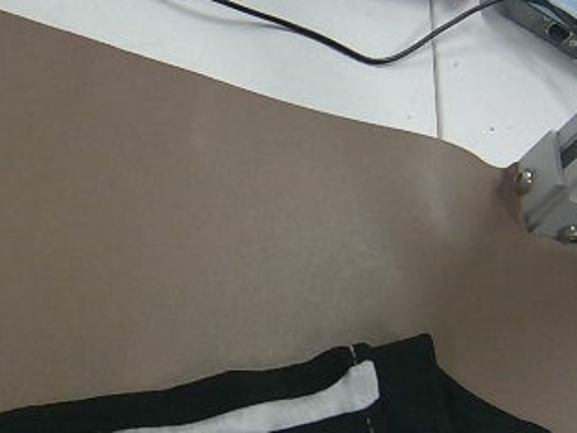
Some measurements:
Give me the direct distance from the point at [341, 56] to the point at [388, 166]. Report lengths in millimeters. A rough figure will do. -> 212 millimeters
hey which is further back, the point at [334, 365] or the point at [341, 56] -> the point at [341, 56]
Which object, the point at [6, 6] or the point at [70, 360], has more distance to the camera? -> the point at [6, 6]
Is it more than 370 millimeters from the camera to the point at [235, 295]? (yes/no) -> no
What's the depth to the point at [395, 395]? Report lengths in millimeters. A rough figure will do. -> 260 millimeters
